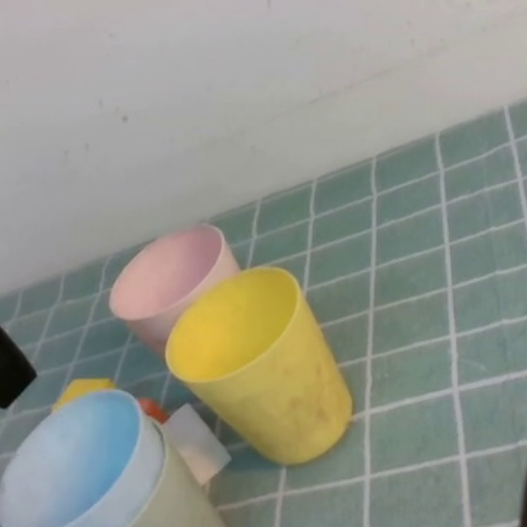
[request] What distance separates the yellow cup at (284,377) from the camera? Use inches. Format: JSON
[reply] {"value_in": 17.1}
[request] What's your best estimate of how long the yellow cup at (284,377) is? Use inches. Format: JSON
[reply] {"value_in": 4.2}
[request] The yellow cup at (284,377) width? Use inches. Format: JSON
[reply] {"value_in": 2.8}
